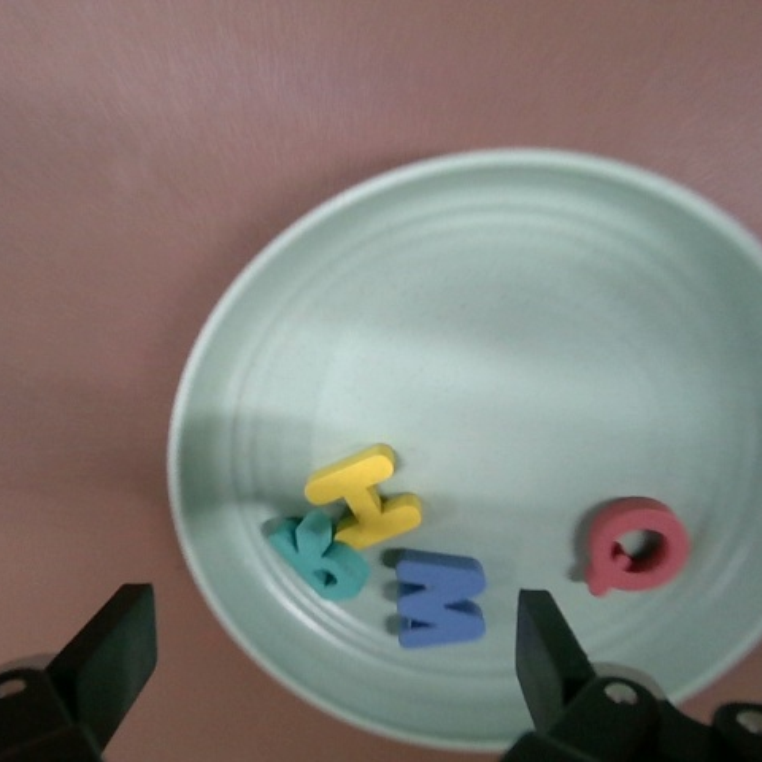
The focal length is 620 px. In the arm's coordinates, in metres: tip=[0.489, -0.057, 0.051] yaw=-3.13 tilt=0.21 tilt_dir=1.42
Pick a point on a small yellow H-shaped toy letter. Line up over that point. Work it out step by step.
Small yellow H-shaped toy letter: pixel (348, 480)
Going straight down, the gripper lands at: (350, 529)
Error right in the picture ~ -0.001 m
Error up in the picture ~ 0.019 m
Picture right, in the arm's axes = (cos(yaw), sin(yaw)) = (cos(-3.13), sin(-3.13)) = (-1.000, -0.012)
Picture up, in the arm's axes = (-sin(yaw), cos(yaw)) = (0.012, -1.000)
Move = error right * picture right + error up * picture up = -0.001 * (-1.000, -0.012) + 0.019 * (0.012, -1.000) = (0.001, -0.019) m
New position = tip + move = (0.489, -0.057) + (0.001, -0.019) = (0.490, -0.076) m
Length of the move = sqrt(0.001**2 + (-0.019)**2) = 0.019 m
Already lined up (within 0.02 m)? 0.019 < 0.02, so yes
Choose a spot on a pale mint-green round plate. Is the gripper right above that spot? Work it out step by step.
Pale mint-green round plate: pixel (564, 337)
Going straight down, the gripper lands at: (350, 529)
Error right in the picture ~ 0.069 m
Error up in the picture ~ 0.065 m
Picture right, in the arm's axes = (cos(yaw), sin(yaw)) = (cos(-3.13), sin(-3.13)) = (-1.000, -0.012)
Picture up, in the arm's axes = (-sin(yaw), cos(yaw)) = (0.012, -1.000)
Move = error right * picture right + error up * picture up = 0.069 * (-1.000, -0.012) + 0.065 * (0.012, -1.000) = (-0.068, -0.066) m
New position = tip + move = (0.489, -0.057) + (-0.068, -0.066) = (0.421, -0.123) m
Length of the move = sqrt((-0.068)**2 + (-0.066)**2) = 0.095 m
Lined up (within 0.02 m)? 0.095 >= 0.02, so no
